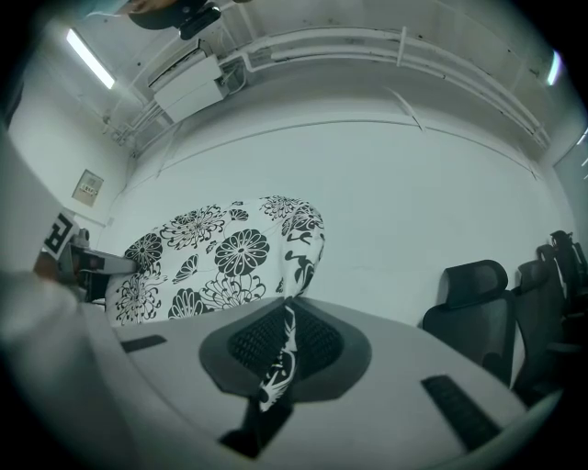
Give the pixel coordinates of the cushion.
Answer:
(220, 262)

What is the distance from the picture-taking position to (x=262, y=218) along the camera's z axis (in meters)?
0.18
